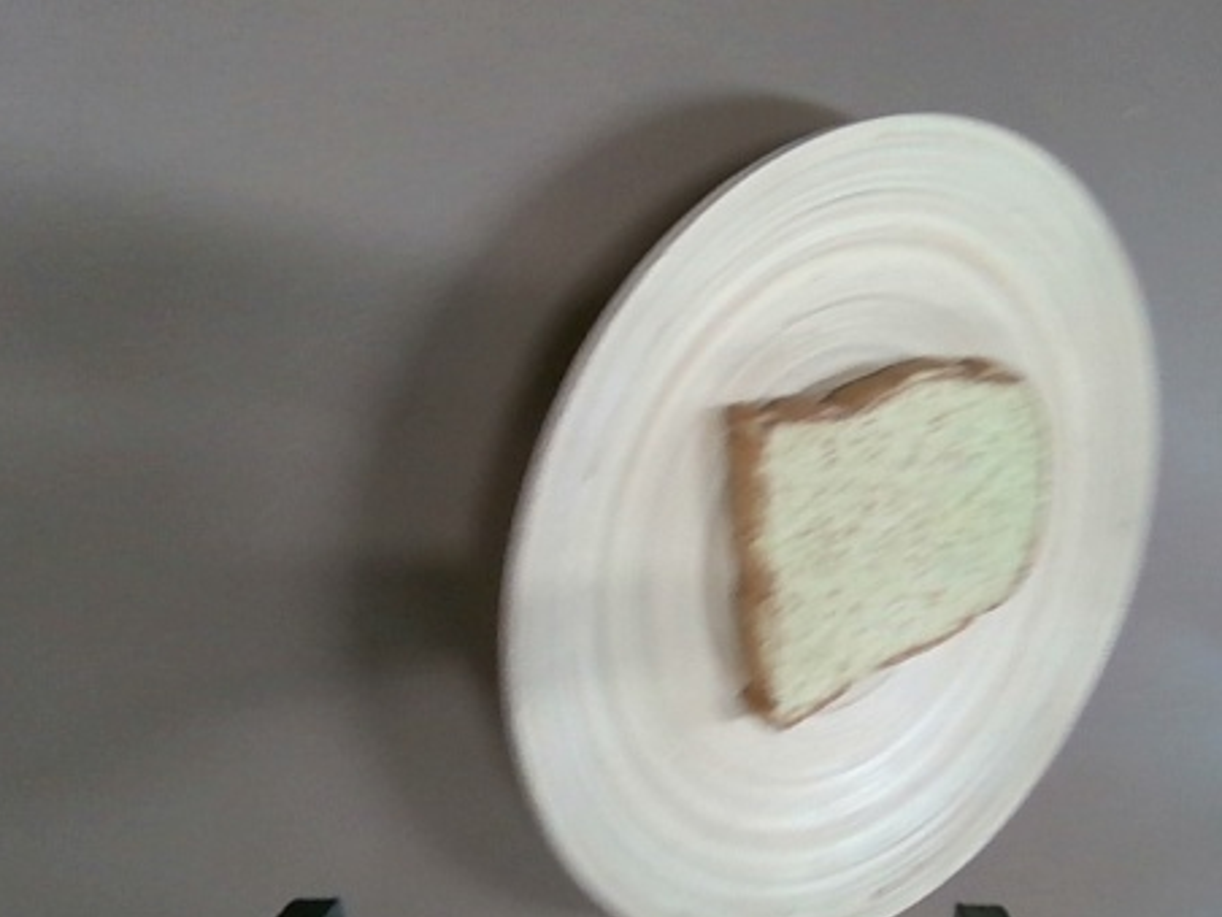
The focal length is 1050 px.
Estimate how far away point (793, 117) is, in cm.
34.9
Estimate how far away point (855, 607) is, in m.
0.387
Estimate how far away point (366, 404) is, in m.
0.288
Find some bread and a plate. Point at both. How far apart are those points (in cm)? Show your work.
Bread: pixel (888, 499), depth ≈ 38.0 cm
Plate: pixel (882, 242), depth ≈ 35.1 cm
Difference across the image ≈ 8.5 cm
Depth difference = 38.0 − 35.1 = 2.9 cm
Straight-line distance = √(difference across the image² + depth difference²) = √(8.5² + 2.9²) = 9.0 cm
